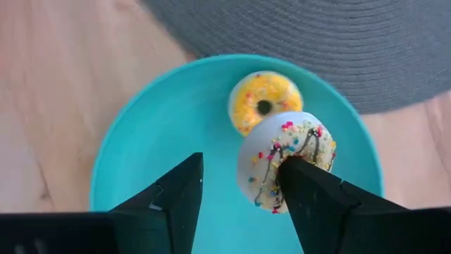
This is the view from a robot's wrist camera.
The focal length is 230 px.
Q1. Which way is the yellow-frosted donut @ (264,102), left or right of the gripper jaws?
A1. Right

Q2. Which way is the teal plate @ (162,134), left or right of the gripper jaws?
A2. Left

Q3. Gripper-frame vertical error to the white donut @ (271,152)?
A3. Up by 0.014 m

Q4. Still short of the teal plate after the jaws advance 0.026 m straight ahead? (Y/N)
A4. Y

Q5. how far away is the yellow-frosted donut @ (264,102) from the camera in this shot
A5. About 0.149 m

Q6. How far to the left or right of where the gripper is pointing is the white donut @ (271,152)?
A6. Right by 0.008 m

